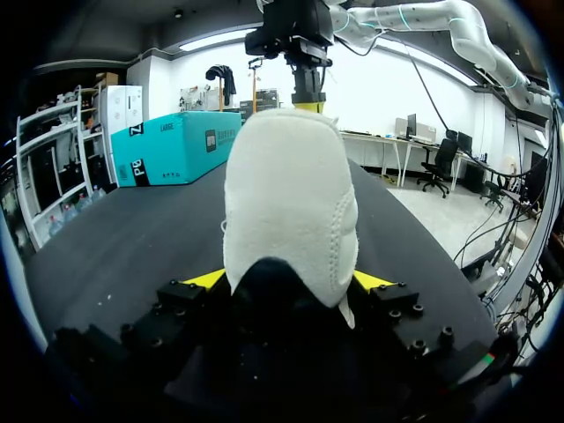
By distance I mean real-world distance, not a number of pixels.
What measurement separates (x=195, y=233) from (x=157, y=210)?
4.82 inches

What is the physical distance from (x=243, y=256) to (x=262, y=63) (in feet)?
8.654

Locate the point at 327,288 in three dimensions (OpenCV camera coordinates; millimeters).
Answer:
(17, 34, 71)

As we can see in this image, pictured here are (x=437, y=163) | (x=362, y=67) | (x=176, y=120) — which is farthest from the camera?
(x=362, y=67)

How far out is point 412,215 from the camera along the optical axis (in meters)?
0.241

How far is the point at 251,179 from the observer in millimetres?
69

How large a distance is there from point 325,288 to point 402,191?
2.842 meters

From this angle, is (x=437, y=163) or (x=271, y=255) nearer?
(x=271, y=255)

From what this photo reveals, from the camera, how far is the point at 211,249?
0.175 meters

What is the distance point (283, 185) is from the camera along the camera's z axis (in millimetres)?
67

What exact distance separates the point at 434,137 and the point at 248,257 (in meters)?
4.115

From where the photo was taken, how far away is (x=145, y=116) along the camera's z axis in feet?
7.603

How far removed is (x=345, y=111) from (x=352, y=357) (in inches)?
129.17

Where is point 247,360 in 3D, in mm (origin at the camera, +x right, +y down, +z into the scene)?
(-22, 85, 75)

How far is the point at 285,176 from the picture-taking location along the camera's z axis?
67 mm

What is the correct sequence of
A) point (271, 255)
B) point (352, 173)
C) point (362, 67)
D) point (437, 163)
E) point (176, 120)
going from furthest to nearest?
point (362, 67)
point (437, 163)
point (352, 173)
point (176, 120)
point (271, 255)

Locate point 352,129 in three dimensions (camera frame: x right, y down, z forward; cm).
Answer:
(112.0, -132.9, 283.5)

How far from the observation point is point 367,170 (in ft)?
10.565

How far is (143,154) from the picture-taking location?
1.077 ft

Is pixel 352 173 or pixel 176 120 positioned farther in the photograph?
pixel 352 173

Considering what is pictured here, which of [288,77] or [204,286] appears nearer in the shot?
[204,286]

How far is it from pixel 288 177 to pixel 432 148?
10.881 ft

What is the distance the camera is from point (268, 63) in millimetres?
2393
